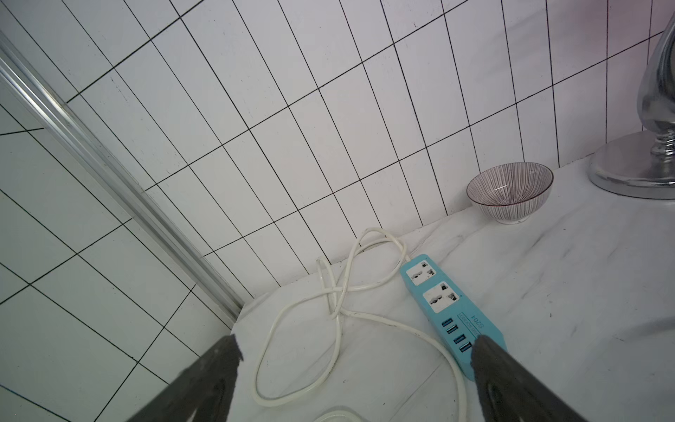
If a hand at the photo's centre retreats from the small ribbed bowl at (509, 191), does it go right or left?
Left
If the wrist camera were remounted upside down, on which side of the power strip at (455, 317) would the gripper show up in its photos, right or left?
Right
